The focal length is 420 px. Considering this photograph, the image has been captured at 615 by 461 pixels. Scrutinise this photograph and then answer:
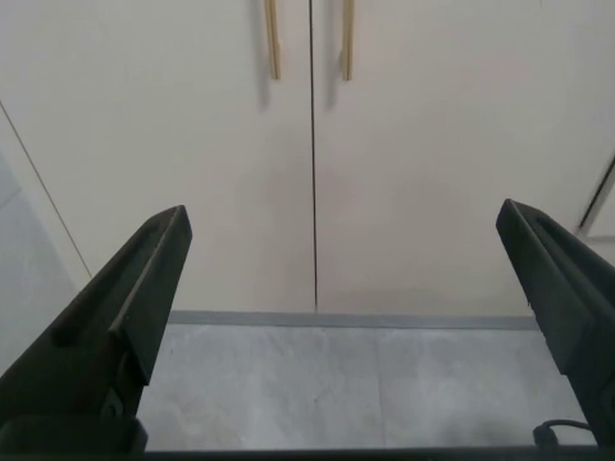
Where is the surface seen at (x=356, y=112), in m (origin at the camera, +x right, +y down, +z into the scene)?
(0.060, -0.147, 0.514)

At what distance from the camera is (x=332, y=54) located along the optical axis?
0.47 meters

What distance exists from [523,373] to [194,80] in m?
0.76

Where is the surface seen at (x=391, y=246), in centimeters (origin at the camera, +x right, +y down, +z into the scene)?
(13.1, 2.5, 65.4)

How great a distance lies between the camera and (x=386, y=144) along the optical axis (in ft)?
1.77

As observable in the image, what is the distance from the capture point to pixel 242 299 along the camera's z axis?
2.453 feet

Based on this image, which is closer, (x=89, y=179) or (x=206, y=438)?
(x=89, y=179)

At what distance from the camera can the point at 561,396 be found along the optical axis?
732mm

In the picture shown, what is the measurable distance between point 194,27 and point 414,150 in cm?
30.3

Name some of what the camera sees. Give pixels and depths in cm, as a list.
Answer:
- grey floor (342, 377): 77.9 cm

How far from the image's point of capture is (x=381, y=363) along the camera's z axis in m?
0.80

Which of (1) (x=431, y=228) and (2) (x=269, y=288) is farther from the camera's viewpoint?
(2) (x=269, y=288)

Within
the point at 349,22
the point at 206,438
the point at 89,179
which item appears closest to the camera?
the point at 349,22

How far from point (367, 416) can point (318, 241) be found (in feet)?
1.09

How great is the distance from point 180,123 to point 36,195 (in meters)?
0.27

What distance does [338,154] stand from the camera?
0.55 meters

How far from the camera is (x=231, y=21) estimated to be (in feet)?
1.49

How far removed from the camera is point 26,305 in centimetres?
62.6
